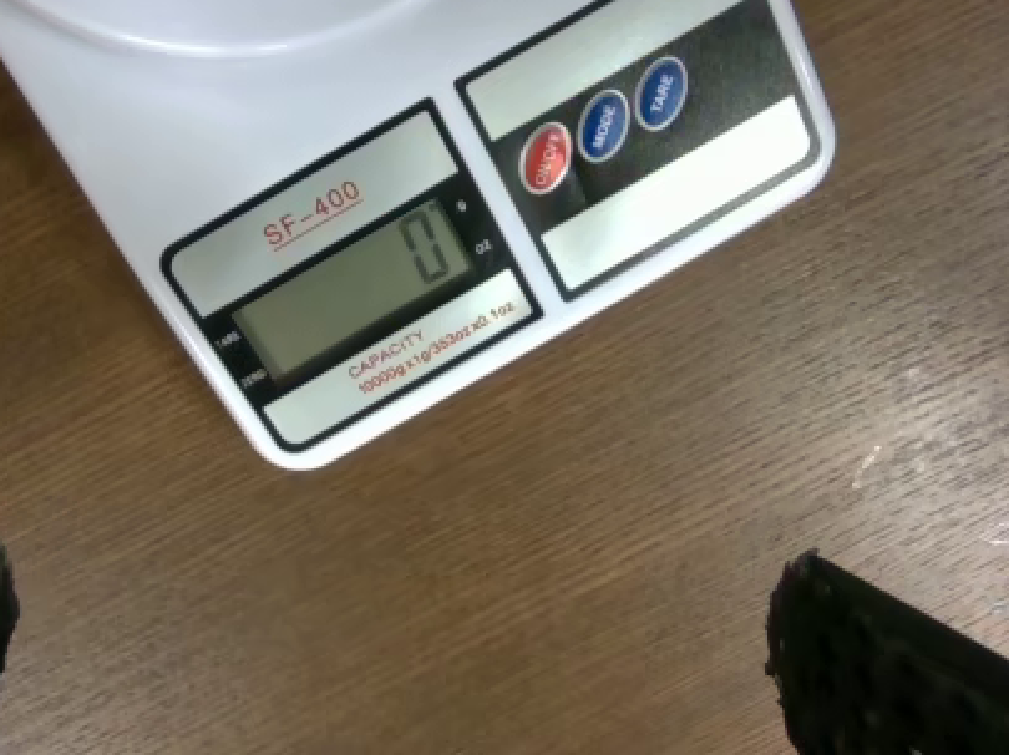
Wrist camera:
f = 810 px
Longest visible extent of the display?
5.2 cm.
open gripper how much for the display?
1.7 cm.
